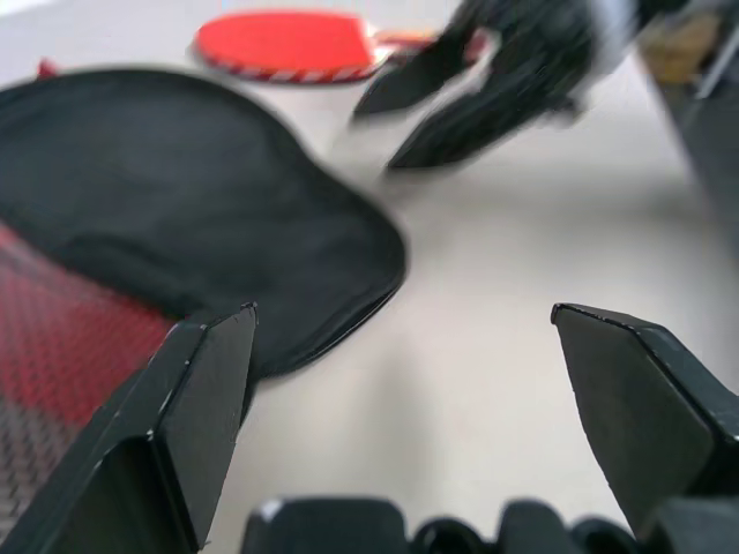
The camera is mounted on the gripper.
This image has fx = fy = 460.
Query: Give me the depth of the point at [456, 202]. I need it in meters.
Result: 0.25m
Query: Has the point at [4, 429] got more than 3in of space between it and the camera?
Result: yes
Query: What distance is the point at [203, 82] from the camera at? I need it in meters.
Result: 0.32m
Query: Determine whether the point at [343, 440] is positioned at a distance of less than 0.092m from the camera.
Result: no
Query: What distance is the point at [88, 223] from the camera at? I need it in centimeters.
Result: 22cm
